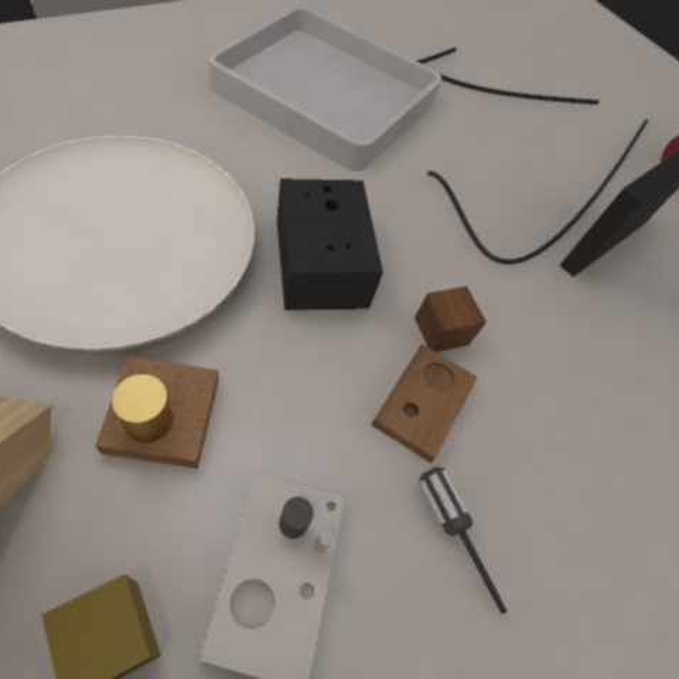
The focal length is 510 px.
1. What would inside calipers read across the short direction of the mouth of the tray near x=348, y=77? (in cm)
Around 17.5 cm.
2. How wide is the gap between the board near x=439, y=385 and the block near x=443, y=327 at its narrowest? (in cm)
Around 0.4 cm.
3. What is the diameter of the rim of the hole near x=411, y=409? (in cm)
Around 1.3 cm.
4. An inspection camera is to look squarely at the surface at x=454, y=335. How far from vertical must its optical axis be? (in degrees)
Around 89 deg.
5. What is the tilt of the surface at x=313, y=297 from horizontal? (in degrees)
Around 90 deg.
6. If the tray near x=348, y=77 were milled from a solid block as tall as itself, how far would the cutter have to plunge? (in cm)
Around 2.7 cm.
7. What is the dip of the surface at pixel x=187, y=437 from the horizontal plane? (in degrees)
Around 0 deg.
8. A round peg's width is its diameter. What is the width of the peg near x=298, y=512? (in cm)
Around 2.0 cm.
